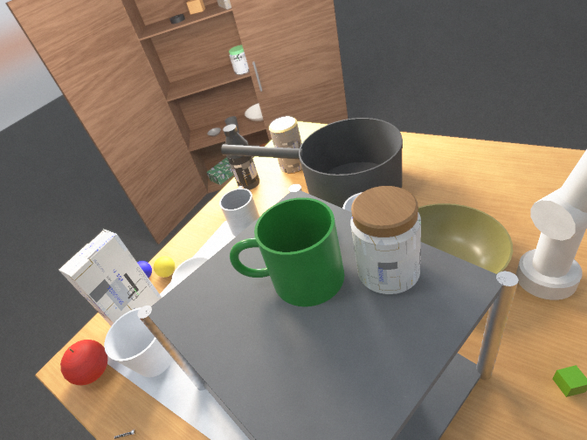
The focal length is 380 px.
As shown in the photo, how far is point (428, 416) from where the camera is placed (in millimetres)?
484

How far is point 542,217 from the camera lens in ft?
1.682

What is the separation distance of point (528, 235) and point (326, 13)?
1.402 m

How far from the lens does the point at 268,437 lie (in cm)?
32.1

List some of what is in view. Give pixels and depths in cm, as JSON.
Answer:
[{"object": "ball", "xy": [164, 266], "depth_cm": 73.4}, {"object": "pot", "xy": [341, 157], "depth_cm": 90.1}, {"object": "box", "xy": [109, 278], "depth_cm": 59.4}, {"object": "can", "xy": [286, 138], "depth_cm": 86.7}]

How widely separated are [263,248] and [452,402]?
323 millimetres

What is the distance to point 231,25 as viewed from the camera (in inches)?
73.74

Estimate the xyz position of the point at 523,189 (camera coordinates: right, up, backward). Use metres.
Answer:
(0.420, 0.056, -0.747)

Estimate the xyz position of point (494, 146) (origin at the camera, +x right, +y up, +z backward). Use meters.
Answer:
(0.423, 0.157, -0.856)

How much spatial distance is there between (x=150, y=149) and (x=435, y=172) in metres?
1.393

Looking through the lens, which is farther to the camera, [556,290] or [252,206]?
[252,206]

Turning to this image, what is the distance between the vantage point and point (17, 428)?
1.345m

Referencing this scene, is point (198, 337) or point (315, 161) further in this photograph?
point (315, 161)

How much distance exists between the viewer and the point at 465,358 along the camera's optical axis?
528mm

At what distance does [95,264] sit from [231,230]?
0.297m

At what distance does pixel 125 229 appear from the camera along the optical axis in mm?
2113

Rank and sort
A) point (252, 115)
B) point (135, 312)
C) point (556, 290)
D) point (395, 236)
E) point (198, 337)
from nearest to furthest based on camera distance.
point (395, 236)
point (198, 337)
point (556, 290)
point (135, 312)
point (252, 115)

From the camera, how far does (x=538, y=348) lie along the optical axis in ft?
1.750
